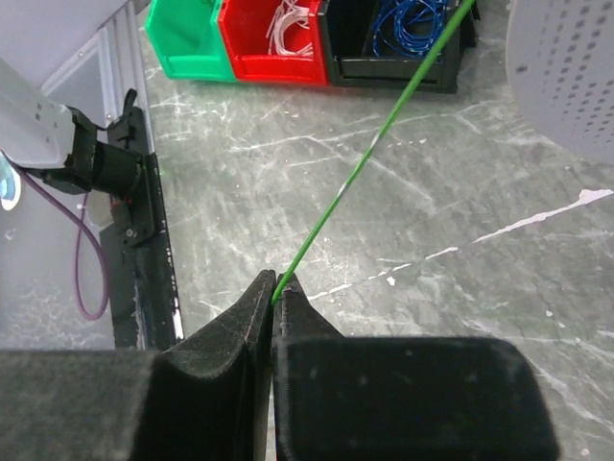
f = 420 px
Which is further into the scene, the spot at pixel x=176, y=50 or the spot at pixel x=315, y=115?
The spot at pixel x=176, y=50
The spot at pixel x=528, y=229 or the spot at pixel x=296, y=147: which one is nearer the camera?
The spot at pixel x=528, y=229
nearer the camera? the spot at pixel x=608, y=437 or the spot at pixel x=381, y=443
The spot at pixel x=381, y=443
